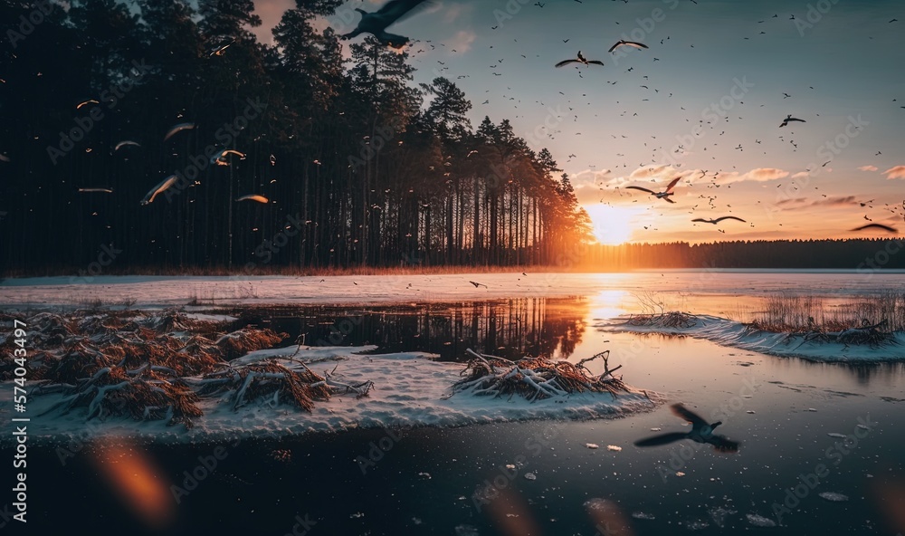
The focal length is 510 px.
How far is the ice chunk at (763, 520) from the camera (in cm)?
378.3
